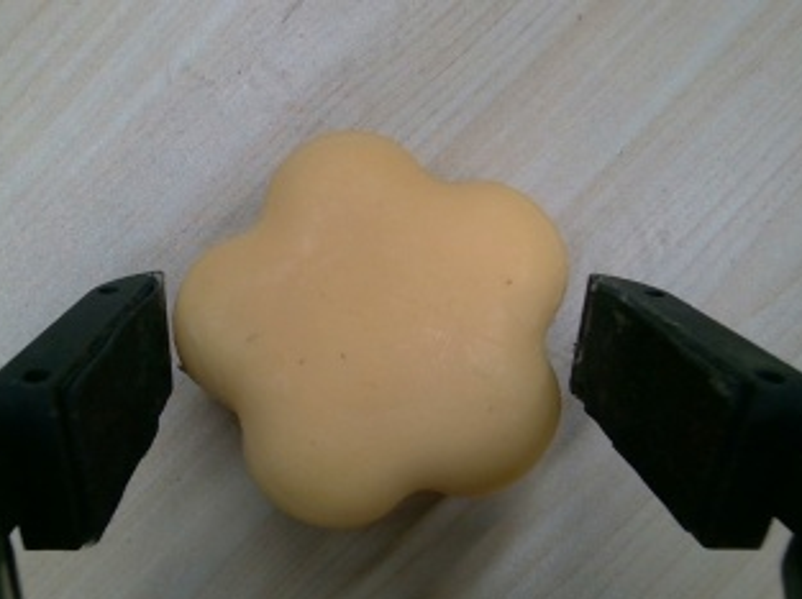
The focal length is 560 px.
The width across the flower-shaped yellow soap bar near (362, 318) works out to 6 centimetres.
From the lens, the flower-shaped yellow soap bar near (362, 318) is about 8 centimetres away.
